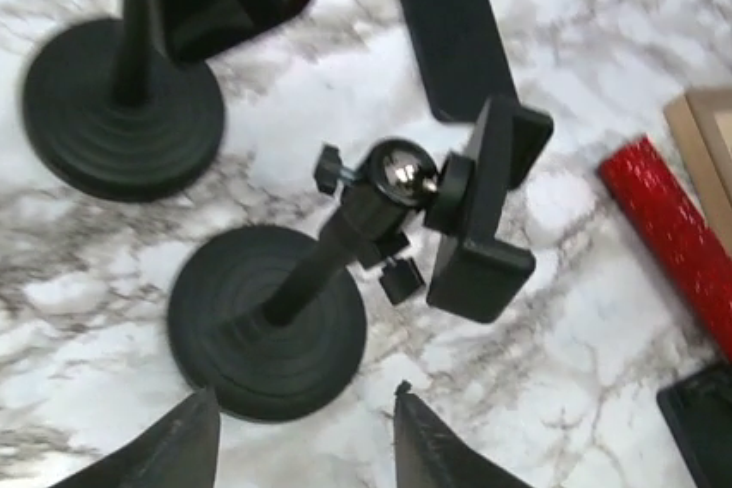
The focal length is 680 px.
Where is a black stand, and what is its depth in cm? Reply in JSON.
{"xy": [126, 126], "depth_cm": 36.5}
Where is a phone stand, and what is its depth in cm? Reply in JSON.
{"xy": [267, 320], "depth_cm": 35.9}
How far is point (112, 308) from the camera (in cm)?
35.2
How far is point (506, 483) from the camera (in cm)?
9.4
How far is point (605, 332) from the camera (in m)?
0.46
